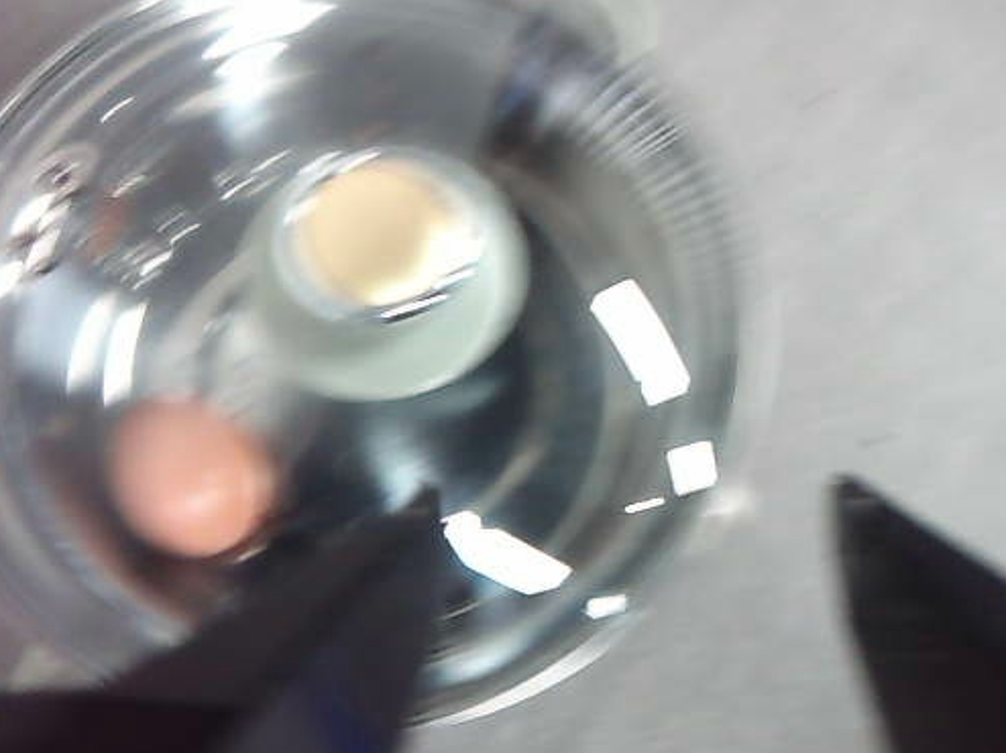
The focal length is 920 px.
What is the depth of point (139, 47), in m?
0.28
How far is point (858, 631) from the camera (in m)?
0.12
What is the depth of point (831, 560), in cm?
43.6
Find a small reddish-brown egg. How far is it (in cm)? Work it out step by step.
Pixel: (192, 479)
Edges: (114, 434), (260, 526)
Span in pixels = √((260 - 114)² + (526 - 434)²) = 173 px
Real span ≈ 5.7 cm
Depth = focal length · real span / span in pixels = 920 · 5.7 / 173 = 30.3 cm
